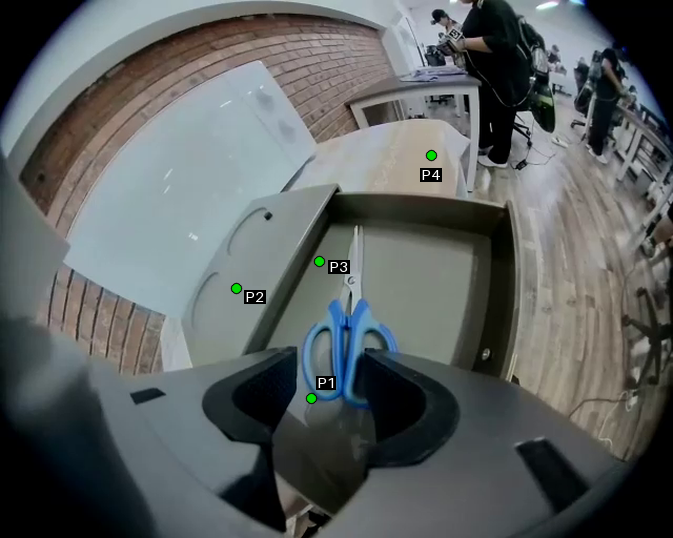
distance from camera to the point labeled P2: 14.6 centimetres
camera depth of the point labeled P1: 10.1 centimetres
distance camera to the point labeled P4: 17.6 centimetres
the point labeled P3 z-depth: 15.5 centimetres
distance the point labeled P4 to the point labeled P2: 30.3 centimetres
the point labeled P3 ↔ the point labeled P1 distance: 11.9 centimetres
